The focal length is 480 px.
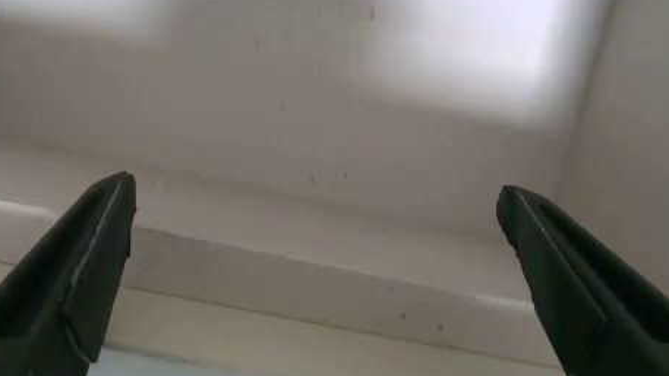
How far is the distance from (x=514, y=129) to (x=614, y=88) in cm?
5.1

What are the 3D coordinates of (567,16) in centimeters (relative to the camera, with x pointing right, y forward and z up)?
(12.7, 28.1, 9.4)

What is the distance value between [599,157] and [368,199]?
0.389 feet

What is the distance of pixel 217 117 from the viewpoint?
0.263 metres

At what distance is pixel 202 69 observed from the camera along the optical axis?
0.259 metres

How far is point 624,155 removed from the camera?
9.46 inches

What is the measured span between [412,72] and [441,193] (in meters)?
0.071

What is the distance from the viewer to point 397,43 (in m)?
0.274

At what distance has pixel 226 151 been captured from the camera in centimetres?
26.5

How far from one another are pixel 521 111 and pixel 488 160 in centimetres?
3.3

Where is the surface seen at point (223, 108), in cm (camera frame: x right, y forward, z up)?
(-6.2, 26.2, 4.4)

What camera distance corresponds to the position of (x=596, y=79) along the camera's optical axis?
0.893ft

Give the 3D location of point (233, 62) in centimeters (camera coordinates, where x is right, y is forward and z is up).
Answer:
(-5.6, 26.1, 6.9)

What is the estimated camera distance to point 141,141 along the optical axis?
10.14 inches

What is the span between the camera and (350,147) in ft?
0.900

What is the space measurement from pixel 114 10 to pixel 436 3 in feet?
0.577

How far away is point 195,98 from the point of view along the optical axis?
26.0 centimetres

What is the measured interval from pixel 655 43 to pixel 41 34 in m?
0.302
